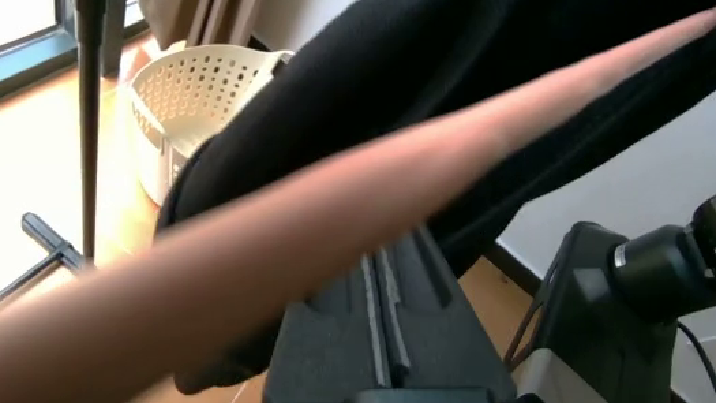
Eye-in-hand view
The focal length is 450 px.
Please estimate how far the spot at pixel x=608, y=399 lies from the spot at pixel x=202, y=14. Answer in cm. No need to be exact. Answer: around 130 centimeters
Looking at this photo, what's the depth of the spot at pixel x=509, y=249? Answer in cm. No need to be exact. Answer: around 158 centimeters
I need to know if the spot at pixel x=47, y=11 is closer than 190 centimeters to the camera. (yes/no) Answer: yes
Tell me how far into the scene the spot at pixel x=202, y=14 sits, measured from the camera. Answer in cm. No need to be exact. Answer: around 124 centimeters
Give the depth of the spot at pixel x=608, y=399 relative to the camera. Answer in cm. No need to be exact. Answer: around 41 centimeters
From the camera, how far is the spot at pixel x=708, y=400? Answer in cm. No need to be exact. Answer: around 151 centimeters
